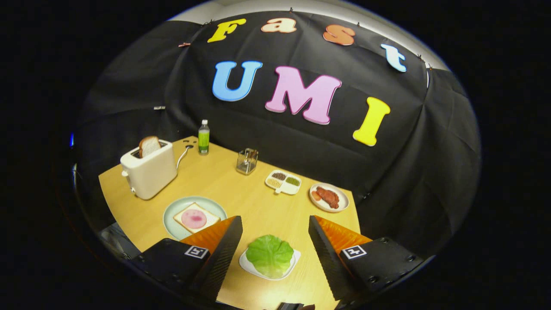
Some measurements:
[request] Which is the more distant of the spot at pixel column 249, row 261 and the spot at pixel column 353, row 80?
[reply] the spot at pixel column 353, row 80
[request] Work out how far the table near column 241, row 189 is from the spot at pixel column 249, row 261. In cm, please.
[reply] 33.2 centimeters
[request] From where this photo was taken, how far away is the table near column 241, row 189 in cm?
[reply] 53.8 centimeters
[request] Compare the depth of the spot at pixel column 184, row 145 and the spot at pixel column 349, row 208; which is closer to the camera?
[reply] the spot at pixel column 349, row 208
